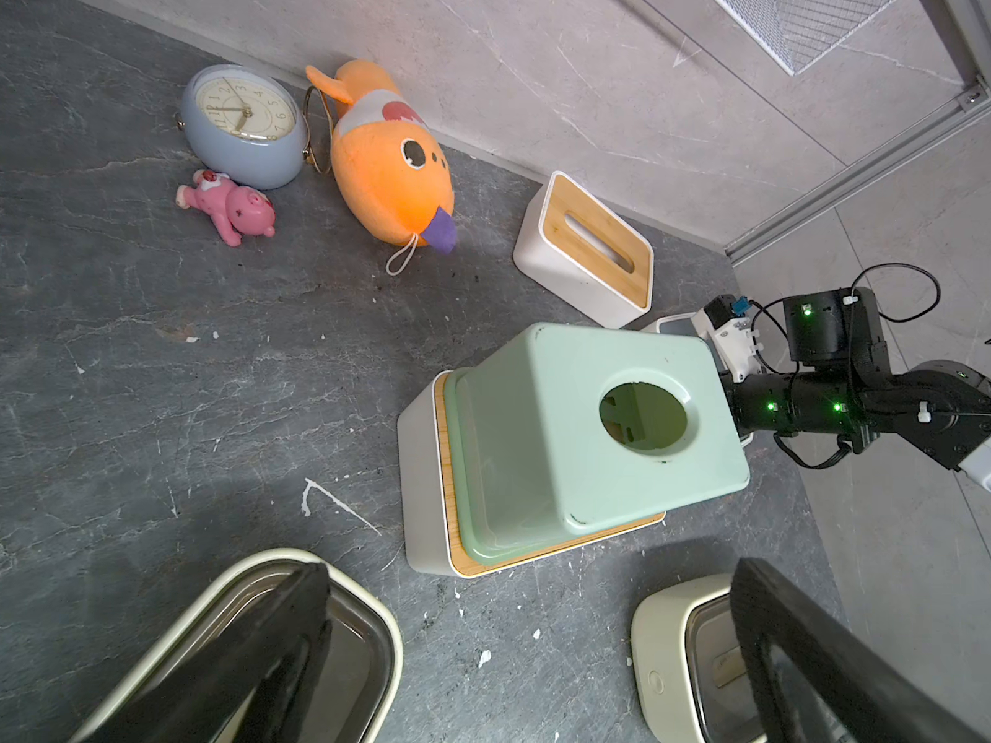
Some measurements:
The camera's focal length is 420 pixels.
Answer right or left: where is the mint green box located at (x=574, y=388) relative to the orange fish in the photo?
right
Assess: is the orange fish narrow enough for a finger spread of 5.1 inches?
yes
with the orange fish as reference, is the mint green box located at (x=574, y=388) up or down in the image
down
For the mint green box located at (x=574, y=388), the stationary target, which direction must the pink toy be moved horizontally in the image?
right
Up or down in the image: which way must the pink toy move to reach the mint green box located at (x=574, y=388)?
down
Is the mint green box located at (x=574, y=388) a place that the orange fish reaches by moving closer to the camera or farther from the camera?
closer
